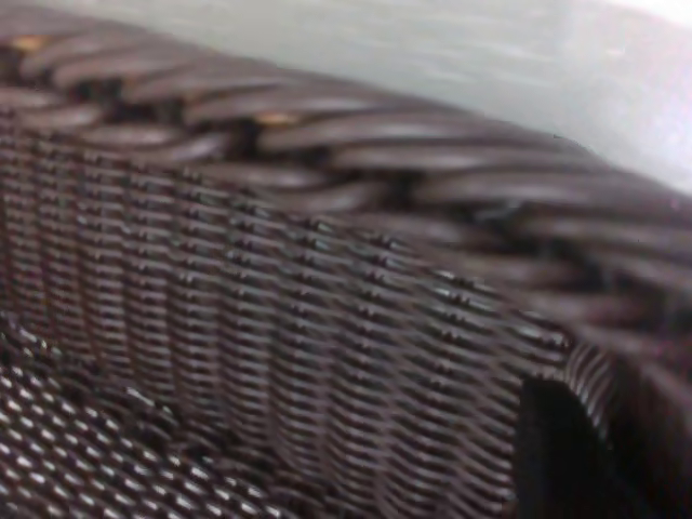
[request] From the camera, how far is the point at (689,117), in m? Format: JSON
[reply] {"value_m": 0.149}
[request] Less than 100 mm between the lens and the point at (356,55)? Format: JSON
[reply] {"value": false}
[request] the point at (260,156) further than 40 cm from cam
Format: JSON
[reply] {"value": false}
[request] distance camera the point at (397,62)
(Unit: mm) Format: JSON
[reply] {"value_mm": 175}
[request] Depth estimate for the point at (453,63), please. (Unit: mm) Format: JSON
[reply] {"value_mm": 168}
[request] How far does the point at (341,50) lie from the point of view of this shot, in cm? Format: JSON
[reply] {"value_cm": 18.1}
